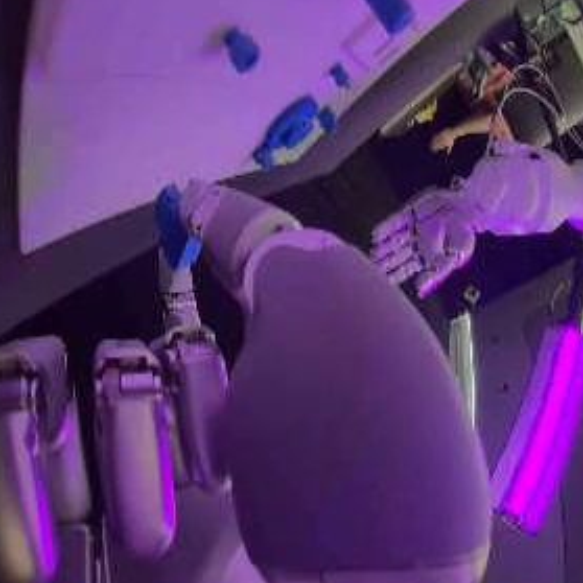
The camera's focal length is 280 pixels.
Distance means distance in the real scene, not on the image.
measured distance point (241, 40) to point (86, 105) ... 2.7 inches.
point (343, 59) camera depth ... 8.8 inches.
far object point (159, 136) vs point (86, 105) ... Point (159, 136).
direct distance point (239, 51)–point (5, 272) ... 7.0 inches.
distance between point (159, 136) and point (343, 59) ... 6.8 inches.
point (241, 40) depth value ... 4.0 inches.
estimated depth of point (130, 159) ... 5.7 inches.
